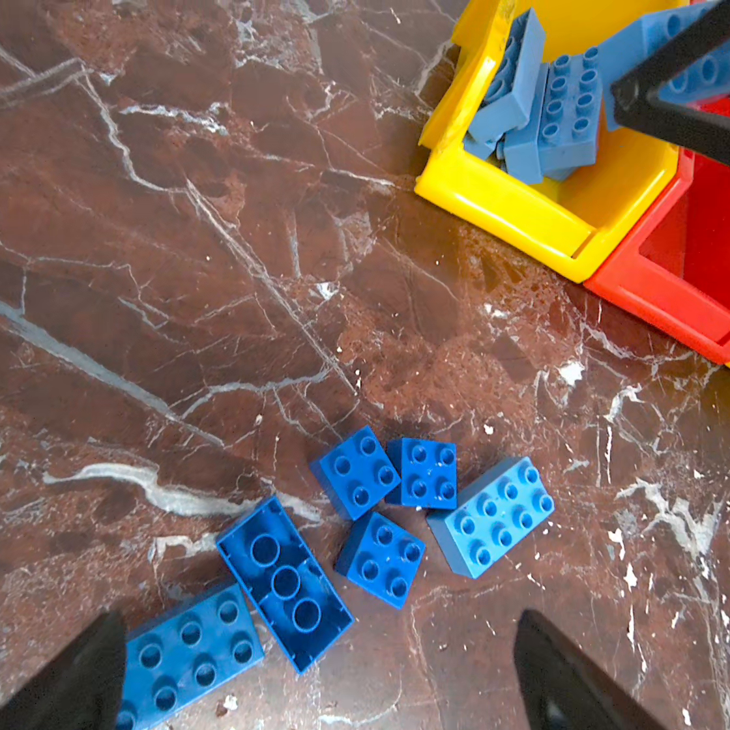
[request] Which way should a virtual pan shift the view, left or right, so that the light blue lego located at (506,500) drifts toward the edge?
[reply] Left
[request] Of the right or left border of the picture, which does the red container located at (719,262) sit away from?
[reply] Left
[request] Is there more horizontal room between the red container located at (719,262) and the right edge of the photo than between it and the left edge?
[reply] No
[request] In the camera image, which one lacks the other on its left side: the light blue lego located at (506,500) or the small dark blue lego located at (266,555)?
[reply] The small dark blue lego
